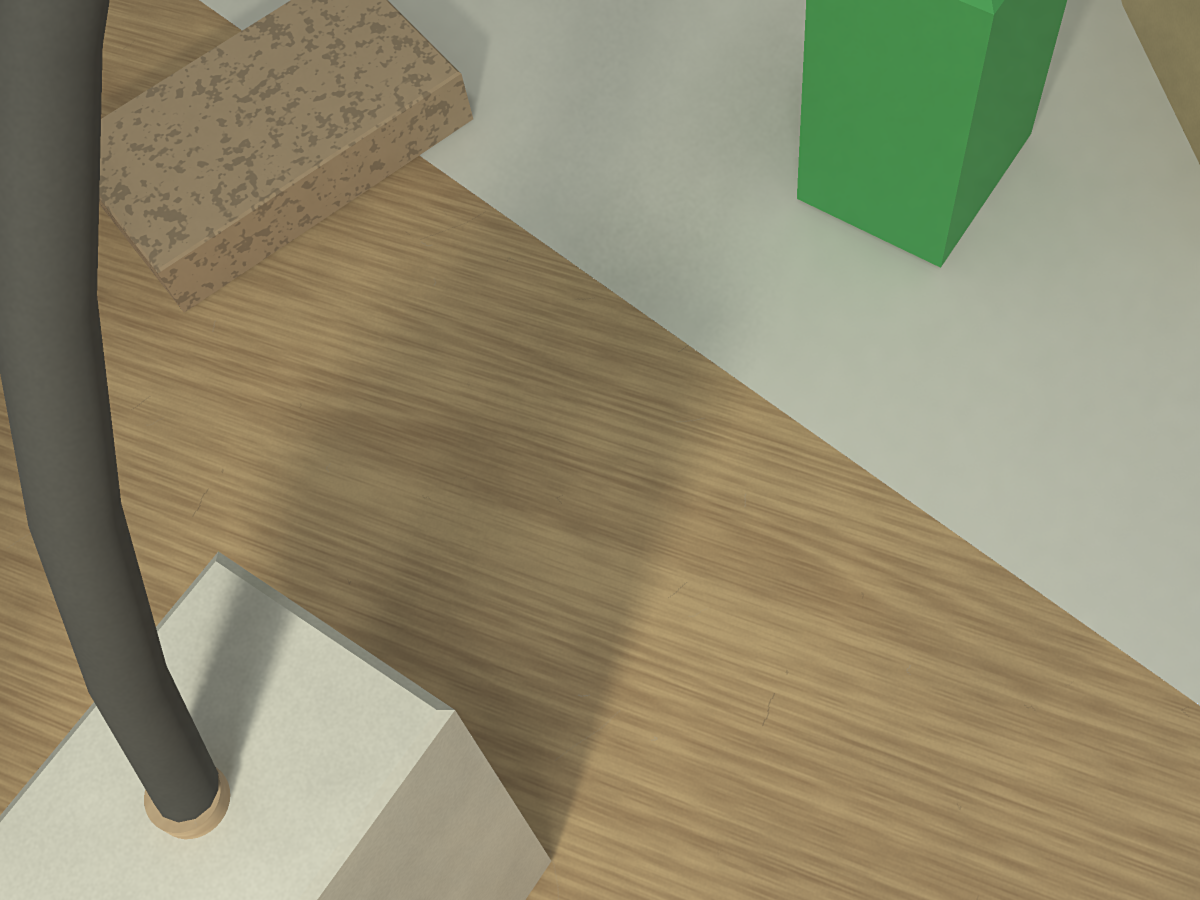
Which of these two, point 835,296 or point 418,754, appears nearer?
point 418,754

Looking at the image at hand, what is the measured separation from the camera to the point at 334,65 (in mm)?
469

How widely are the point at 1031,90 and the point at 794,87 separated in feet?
0.273

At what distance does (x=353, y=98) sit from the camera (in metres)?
0.462

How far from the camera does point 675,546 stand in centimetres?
40.9

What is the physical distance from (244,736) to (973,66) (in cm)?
24.0

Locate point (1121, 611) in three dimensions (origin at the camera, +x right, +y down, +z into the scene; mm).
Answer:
(140, 43, 388)

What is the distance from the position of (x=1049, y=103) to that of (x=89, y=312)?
1.247 ft

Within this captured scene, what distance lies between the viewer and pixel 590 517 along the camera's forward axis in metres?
0.415

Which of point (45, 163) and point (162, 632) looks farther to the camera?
point (162, 632)

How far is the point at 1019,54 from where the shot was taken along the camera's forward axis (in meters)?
0.388

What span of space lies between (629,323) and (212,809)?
23.8 centimetres

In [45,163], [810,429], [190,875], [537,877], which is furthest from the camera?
[810,429]

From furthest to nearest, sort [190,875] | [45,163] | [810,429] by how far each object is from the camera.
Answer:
[810,429]
[190,875]
[45,163]

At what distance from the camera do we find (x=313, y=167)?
45.1 centimetres

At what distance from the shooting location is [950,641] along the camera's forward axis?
38.9cm

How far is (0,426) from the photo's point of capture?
44.8 centimetres

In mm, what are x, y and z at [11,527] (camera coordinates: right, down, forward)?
(-176, 23, 431)

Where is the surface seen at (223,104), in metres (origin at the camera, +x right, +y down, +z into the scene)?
(-0.121, -0.111, 0.466)

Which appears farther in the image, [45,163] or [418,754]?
[418,754]

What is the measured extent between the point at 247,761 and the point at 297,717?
0.011 m

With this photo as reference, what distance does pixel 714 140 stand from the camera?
0.471 m

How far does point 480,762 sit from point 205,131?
26.6 cm
